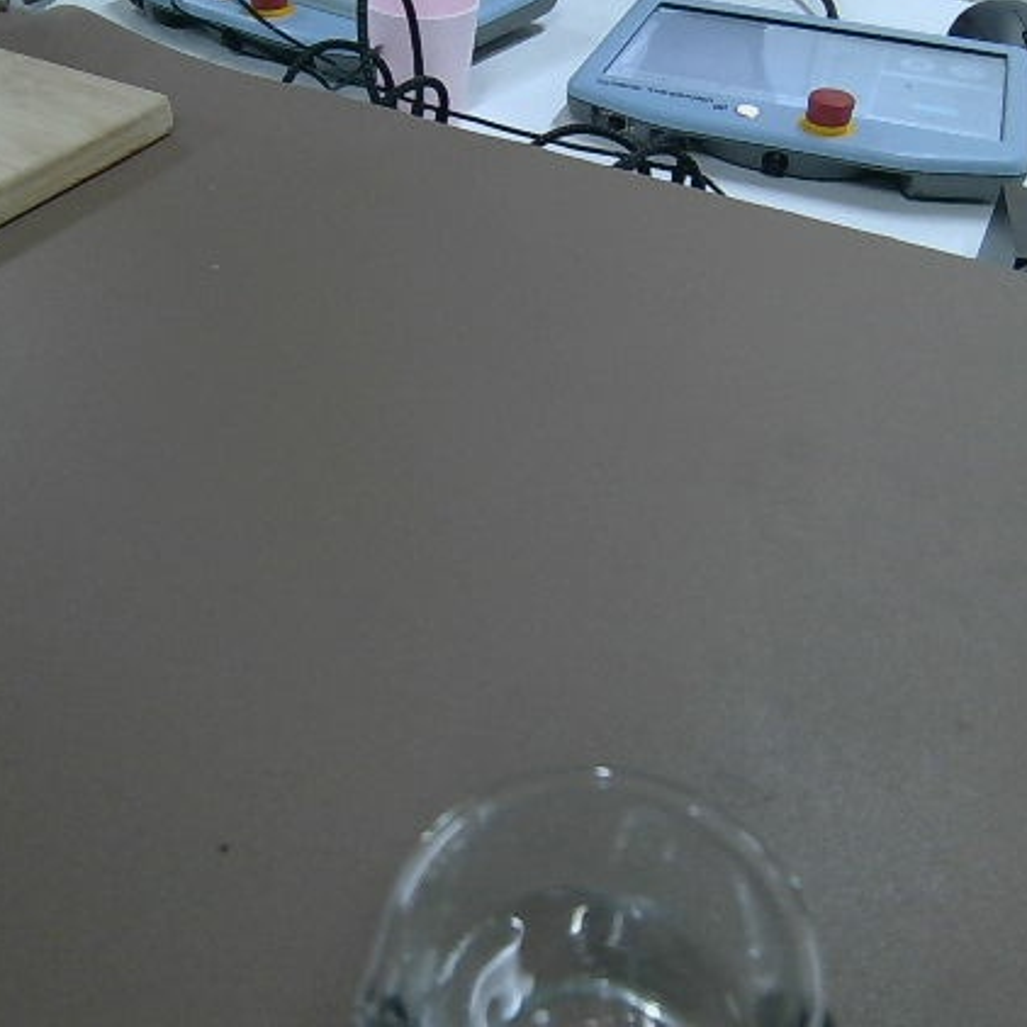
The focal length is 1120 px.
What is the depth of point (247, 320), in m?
0.39
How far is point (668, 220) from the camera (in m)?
0.46
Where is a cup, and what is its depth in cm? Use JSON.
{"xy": [570, 899], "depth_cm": 15.2}
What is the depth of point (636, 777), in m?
0.25
